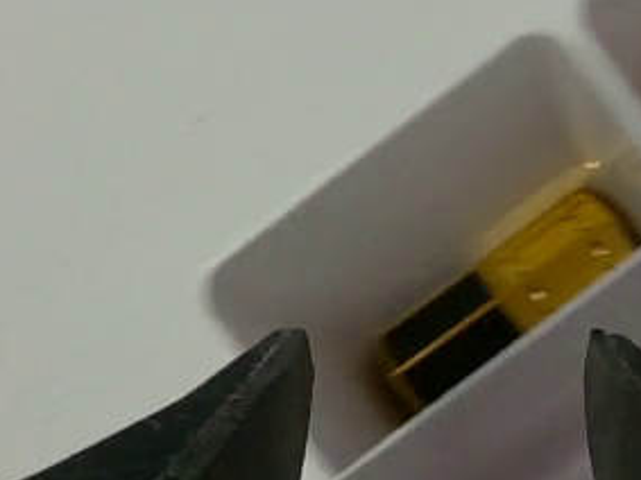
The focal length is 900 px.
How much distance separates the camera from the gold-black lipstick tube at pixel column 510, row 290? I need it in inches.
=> About 9 inches
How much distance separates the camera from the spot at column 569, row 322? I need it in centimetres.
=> About 18 centimetres
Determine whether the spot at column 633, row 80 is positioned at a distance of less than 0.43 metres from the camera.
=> Yep
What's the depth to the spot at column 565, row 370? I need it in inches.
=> About 8 inches
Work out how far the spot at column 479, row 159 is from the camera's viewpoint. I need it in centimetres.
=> About 21 centimetres
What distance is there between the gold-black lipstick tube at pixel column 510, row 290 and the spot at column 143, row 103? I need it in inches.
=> About 8 inches
